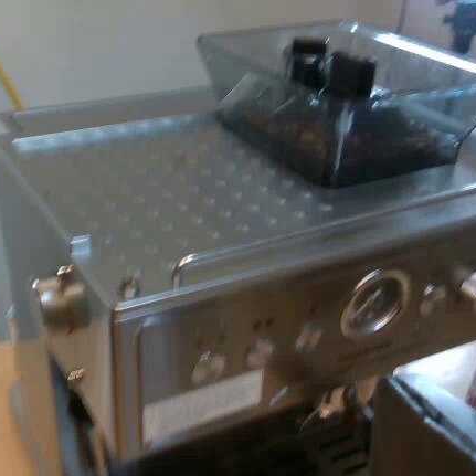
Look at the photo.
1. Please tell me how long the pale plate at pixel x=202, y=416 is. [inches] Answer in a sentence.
Based on the photo, the length of the pale plate at pixel x=202, y=416 is estimated at 2.6in.
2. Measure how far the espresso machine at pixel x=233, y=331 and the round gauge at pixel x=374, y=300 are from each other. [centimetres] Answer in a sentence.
The real-world distance between the espresso machine at pixel x=233, y=331 and the round gauge at pixel x=374, y=300 is approximately 8.6cm.
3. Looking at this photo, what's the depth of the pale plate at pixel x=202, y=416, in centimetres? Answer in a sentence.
The camera is separated from the pale plate at pixel x=202, y=416 by 33.9cm.
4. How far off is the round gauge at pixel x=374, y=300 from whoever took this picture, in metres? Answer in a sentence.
The distance between the lens and the round gauge at pixel x=374, y=300 is 0.352m.
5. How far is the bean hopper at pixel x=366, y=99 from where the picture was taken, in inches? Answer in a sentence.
The distance between the lens and the bean hopper at pixel x=366, y=99 is 13.9in.
